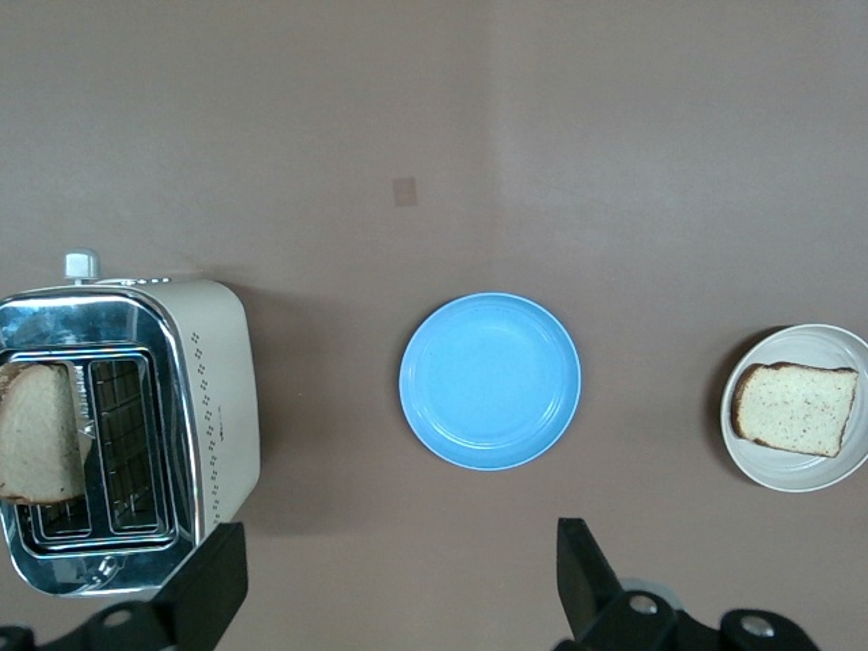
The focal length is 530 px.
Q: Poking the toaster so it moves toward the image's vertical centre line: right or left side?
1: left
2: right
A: 1
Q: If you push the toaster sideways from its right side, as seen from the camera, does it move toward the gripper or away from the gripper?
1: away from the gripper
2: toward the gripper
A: 1
